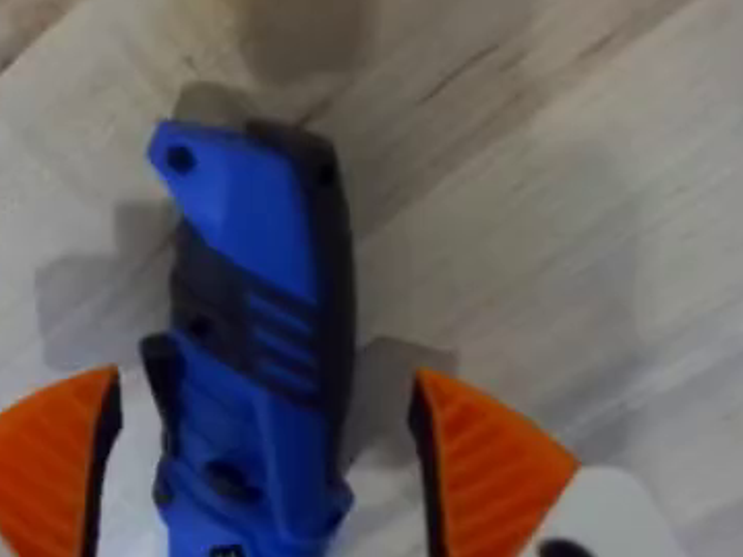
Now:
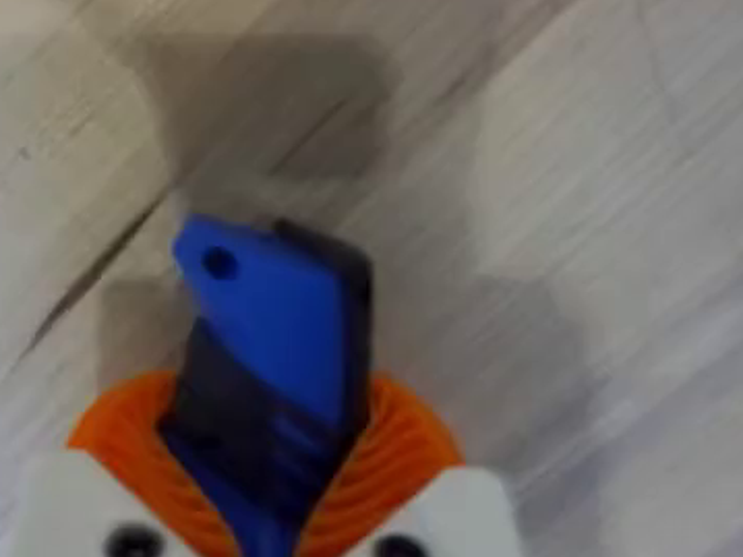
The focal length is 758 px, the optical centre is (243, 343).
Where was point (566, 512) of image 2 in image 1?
[623, 447]
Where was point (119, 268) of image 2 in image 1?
hidden
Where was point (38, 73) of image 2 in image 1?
out of view
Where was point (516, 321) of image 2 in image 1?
[614, 269]
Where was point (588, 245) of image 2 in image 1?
[694, 205]
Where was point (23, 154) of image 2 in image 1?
[188, 61]
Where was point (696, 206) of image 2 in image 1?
out of view
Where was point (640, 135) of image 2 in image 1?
out of view
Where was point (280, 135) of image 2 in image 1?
[431, 70]
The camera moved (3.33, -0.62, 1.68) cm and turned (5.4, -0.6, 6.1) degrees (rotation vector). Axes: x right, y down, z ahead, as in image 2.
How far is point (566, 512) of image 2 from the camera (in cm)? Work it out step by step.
In image 1: (623, 447)
Lens distortion: small
Corrected for the turn = (623, 447) rotated by (-5.4, 0.6, -6.1) degrees = (652, 479)
Parallax in x = 652 − 566 = 86 px
Pixels from centre = 652 − 243 = 409 px
Depth = (focal length × move right − pixels from centre × move ahead) / parallax = (758 × 3.33 − 409 × 1.68) / 86 = (2524.14 − 687.12) / 86 = 1837.02 / 86 = 21.4 cm
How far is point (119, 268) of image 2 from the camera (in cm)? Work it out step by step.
In image 1: hidden, so can't triangulate
Depth by eye ≈ 18.7 cm
